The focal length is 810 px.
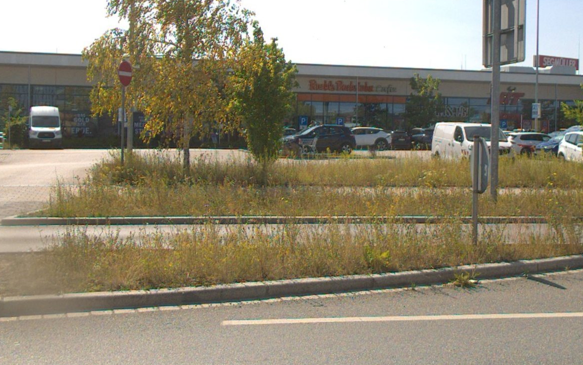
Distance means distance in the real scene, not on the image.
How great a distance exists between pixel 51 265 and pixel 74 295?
1131mm

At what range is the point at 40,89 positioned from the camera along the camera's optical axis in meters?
63.5

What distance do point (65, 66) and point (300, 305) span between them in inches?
2234

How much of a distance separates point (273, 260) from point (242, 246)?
21.3 inches

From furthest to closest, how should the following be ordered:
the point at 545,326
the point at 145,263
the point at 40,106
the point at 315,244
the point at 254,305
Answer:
the point at 40,106, the point at 315,244, the point at 145,263, the point at 254,305, the point at 545,326

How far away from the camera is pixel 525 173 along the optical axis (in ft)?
66.8

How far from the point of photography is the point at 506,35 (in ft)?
50.6

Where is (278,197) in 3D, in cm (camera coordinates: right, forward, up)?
(-23, 1470, -26)

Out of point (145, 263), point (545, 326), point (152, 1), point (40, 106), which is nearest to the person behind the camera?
point (545, 326)

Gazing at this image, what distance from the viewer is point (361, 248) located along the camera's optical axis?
331 inches

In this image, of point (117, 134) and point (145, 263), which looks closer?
point (145, 263)

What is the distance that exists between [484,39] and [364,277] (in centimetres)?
992

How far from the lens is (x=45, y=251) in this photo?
8692 millimetres

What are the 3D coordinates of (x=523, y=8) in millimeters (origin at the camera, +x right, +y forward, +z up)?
(4285, 14626, 3053)

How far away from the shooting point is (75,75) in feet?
210

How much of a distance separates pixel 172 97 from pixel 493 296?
46.2 ft

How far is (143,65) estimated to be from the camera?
20.0 metres

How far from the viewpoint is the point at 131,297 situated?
6.61 meters

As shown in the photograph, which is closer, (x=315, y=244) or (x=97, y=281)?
(x=97, y=281)

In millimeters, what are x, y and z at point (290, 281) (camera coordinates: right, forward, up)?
(-6, 7139, -826)

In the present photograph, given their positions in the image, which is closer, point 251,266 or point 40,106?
point 251,266

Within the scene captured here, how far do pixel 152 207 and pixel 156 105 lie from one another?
24.5 feet

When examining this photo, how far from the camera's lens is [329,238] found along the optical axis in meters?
7.83
